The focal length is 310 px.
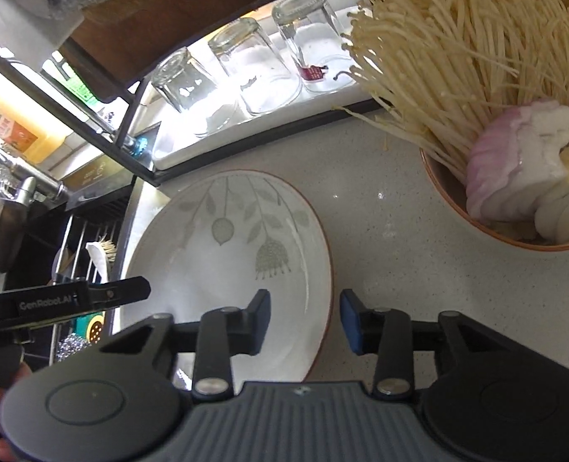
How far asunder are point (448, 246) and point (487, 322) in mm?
54

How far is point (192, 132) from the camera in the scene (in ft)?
1.056

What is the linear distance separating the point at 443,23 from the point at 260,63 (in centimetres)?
20.8

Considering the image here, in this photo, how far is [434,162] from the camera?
13.0 centimetres

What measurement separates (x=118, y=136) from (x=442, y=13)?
31.0cm

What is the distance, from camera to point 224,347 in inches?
2.85

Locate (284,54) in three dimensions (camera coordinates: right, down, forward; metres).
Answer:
(-0.002, -0.167, 0.260)

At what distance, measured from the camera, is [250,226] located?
0.779 ft

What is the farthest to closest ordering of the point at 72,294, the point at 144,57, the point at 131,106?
the point at 131,106 → the point at 144,57 → the point at 72,294

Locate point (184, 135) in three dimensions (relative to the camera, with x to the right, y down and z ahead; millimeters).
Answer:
(-114, -108, 326)

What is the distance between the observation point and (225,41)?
0.237 metres

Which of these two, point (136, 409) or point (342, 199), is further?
point (342, 199)

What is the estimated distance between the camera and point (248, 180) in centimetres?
22.6

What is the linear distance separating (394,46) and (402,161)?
105 mm

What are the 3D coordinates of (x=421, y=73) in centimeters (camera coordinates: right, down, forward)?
(6.0, -7.0, 11.4)

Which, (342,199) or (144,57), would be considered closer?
(342,199)

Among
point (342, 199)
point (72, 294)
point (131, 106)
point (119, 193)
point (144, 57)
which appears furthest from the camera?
point (119, 193)

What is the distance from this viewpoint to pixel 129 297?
206mm

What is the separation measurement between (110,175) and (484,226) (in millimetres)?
474

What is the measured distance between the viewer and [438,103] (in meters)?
0.116

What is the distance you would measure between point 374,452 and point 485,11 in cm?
15.9

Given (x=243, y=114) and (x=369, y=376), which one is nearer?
(x=369, y=376)

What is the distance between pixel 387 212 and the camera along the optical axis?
0.200 m
